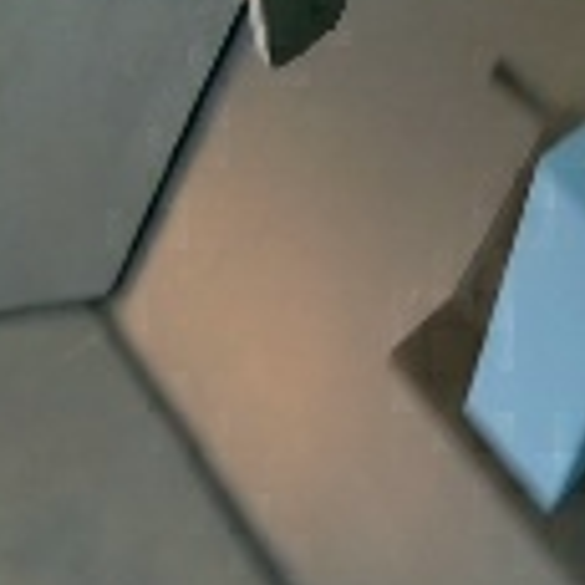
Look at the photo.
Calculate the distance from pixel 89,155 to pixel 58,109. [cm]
2.3 centimetres.
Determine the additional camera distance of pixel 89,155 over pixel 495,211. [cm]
10.4 centimetres.
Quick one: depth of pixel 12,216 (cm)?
47.1 centimetres.
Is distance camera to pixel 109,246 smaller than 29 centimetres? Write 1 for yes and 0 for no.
0
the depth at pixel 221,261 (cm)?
44.6 centimetres.
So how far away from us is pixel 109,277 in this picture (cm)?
48.2 centimetres.
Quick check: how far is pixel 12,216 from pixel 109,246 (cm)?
5.2 centimetres.
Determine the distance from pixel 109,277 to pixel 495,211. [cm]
23.6 centimetres.
